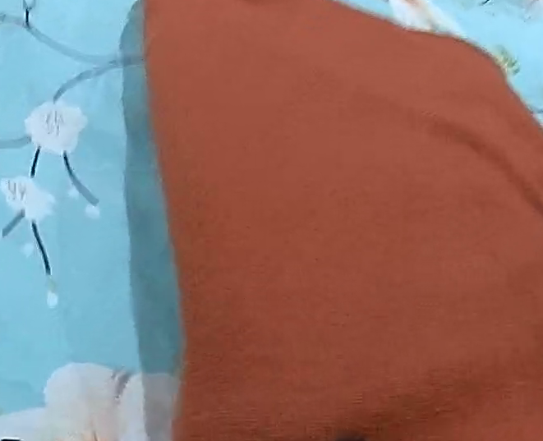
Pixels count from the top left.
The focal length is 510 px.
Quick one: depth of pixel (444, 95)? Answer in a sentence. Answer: Along the camera's viewing axis, pixel (444, 95) is 24.0 centimeters out.
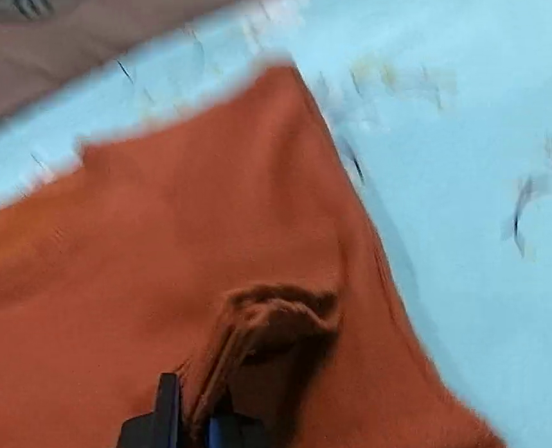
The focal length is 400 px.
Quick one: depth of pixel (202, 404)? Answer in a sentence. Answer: Along the camera's viewing axis, pixel (202, 404) is 9.5 centimeters out.
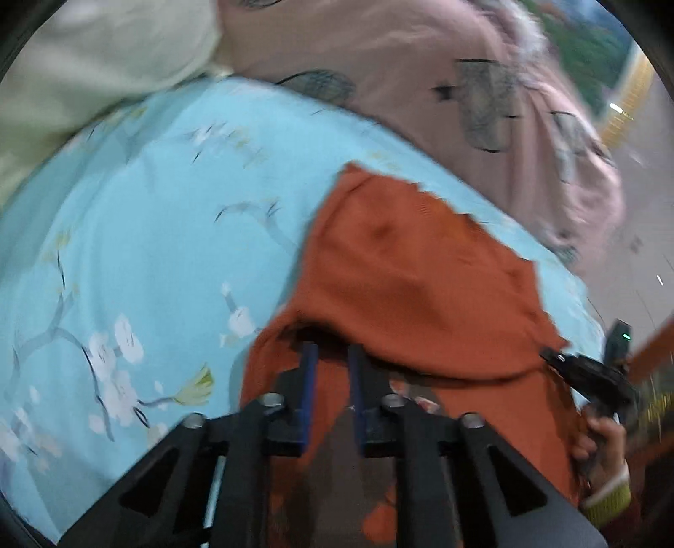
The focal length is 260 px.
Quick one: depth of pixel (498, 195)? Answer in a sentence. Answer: Along the camera's viewing axis, pixel (498, 195) is 47.3 centimeters out.
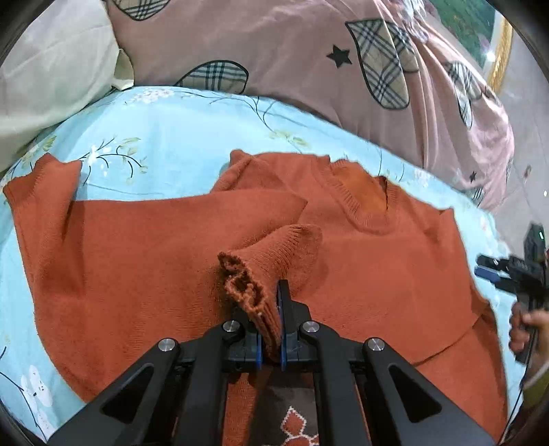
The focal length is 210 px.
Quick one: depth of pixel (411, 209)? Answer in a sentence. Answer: Along the camera's viewing axis, pixel (411, 209) is 29.3 centimeters out.
